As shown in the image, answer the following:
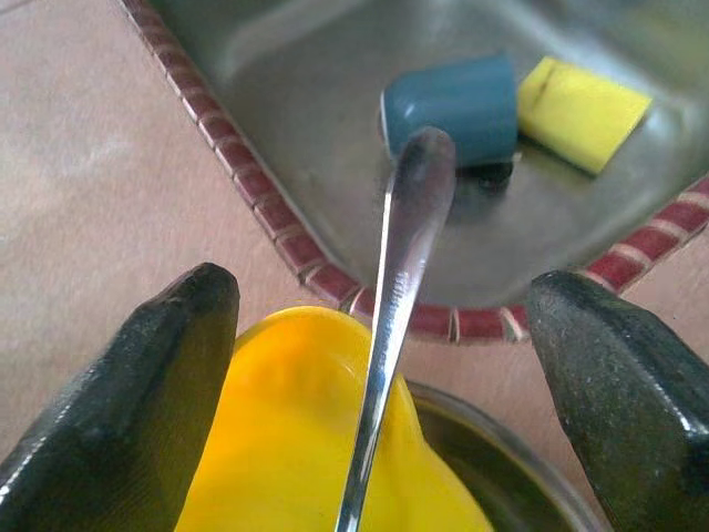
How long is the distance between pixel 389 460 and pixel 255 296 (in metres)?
0.098

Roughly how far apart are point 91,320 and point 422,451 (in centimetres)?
15.1

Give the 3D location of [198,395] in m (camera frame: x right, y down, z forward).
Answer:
(-0.026, 0.023, 0.074)

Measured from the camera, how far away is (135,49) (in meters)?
0.244

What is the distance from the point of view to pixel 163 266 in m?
0.191

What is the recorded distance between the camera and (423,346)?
0.542 feet

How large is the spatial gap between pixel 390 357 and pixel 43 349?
0.528ft

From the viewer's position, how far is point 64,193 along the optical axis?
21.1 centimetres

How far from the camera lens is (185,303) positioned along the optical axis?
0.075m

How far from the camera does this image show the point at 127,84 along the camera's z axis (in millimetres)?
233

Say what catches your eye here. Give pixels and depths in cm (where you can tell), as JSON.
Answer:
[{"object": "blue cup", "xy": [453, 112]}, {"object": "metal spoon", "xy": [394, 277], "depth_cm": 10.4}, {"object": "yellow sponge", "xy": [583, 112]}]

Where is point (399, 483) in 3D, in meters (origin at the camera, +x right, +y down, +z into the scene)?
(0.010, 0.051, 0.100)

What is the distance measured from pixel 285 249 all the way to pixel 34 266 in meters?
0.113

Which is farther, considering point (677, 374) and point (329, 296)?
point (329, 296)

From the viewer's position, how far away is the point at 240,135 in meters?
0.220

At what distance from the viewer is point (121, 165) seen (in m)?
0.214

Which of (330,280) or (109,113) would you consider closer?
(330,280)

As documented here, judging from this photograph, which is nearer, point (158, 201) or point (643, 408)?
point (643, 408)
